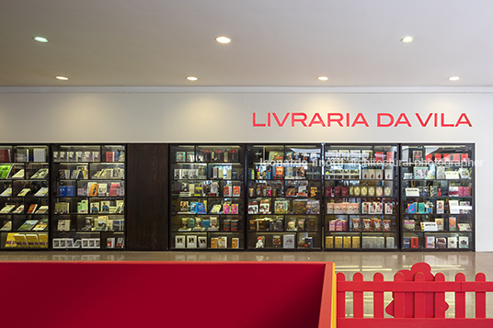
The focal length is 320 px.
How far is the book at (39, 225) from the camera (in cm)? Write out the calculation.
Edges: (33, 228), (46, 228)
Actual span ≈ 27.3 cm
Apparent span = 46 - 33 = 13 px
Distance = focal length * actual span / apparent span = 320 * 27.3 / 13 = 672.0 cm
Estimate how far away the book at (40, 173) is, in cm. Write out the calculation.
Edges: (31, 176), (47, 176)
Actual span ≈ 31.3 cm
Apparent span = 47 - 31 = 16 px
Distance = focal length * actual span / apparent span = 320 * 31.3 / 16 = 626.0 cm
